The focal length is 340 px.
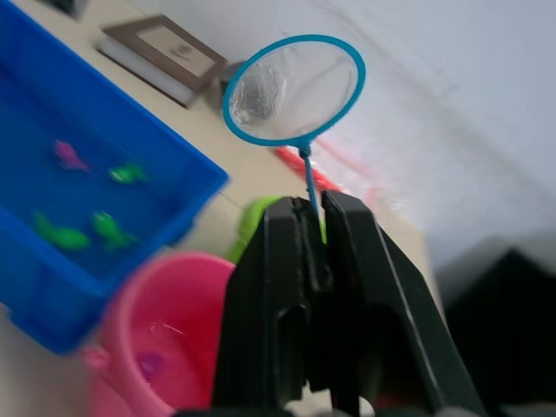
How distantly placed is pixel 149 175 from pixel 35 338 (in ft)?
0.628

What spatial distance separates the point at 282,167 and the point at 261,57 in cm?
42.8

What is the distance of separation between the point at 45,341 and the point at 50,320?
1.6 cm

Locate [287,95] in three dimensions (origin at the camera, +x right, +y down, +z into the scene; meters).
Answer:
(0.005, -0.060, 0.182)

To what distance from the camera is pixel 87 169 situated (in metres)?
0.343

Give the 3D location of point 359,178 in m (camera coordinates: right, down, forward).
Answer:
(0.169, -0.058, 0.711)

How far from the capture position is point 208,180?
1.163 feet

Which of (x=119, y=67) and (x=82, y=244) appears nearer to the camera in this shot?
(x=82, y=244)

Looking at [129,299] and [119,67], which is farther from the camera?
[119,67]

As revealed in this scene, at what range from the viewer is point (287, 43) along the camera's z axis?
0.203 metres

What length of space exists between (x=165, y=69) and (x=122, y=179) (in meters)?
0.271

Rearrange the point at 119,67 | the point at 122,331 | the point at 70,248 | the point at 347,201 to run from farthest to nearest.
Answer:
the point at 119,67 → the point at 70,248 → the point at 122,331 → the point at 347,201

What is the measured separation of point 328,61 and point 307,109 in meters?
0.031

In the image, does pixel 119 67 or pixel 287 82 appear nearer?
pixel 287 82

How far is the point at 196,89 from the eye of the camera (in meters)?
0.562

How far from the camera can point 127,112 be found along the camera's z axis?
0.360 metres

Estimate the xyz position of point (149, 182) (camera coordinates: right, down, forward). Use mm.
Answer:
(-141, -26, 372)

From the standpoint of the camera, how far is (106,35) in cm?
54.1

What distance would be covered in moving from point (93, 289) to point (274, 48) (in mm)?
179

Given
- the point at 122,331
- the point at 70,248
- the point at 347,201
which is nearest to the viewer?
the point at 347,201

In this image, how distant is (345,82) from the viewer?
0.175 meters

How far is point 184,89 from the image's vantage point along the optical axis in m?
0.548

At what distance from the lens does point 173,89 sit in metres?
0.546
